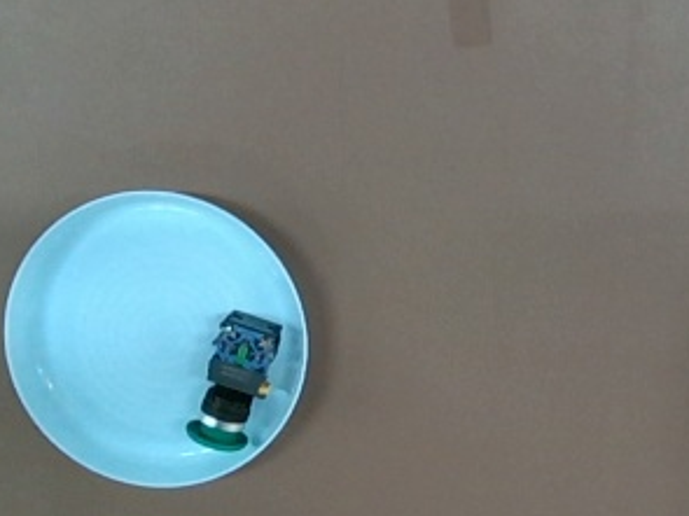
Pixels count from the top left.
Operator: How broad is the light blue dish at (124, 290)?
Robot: Probably around 18.5 cm.
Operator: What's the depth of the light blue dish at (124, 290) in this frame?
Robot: 56.0 cm from the camera.
